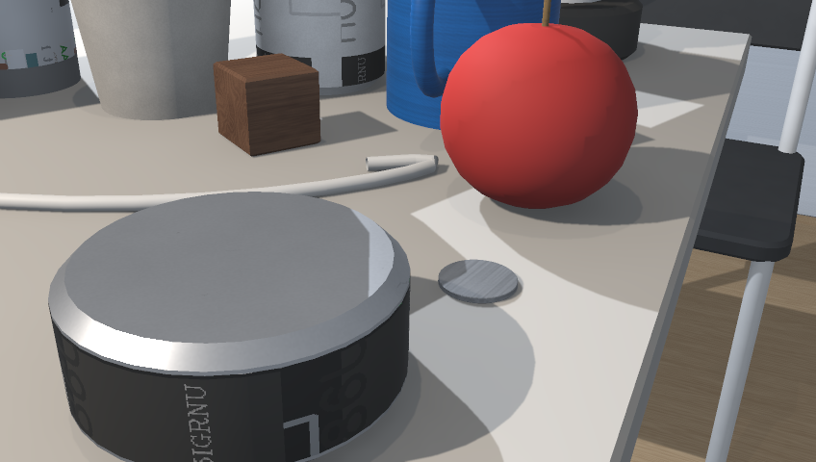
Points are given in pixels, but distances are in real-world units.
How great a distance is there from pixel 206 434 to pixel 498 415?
71mm

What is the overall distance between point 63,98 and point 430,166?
21.2 centimetres

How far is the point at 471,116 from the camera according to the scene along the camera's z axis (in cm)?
28.2

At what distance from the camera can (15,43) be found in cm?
41.4

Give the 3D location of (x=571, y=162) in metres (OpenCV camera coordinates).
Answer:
(0.055, -0.023, 0.277)

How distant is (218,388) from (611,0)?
1.412 feet

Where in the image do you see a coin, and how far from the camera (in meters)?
(477, 281), 0.255 meters

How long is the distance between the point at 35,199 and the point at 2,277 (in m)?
0.05

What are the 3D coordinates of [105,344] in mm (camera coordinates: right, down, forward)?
(-62, 23, 166)

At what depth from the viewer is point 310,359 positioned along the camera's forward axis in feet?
0.55

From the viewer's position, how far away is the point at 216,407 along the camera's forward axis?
0.17m

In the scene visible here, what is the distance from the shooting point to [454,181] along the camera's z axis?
334 millimetres

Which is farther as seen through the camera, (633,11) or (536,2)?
(633,11)

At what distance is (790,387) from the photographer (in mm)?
1550

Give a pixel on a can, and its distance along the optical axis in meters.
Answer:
(233, 329), 0.168 meters

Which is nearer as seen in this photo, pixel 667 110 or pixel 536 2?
pixel 536 2

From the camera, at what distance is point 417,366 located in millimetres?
218

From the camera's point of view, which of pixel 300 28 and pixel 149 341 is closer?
pixel 149 341

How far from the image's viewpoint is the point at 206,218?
0.707 feet
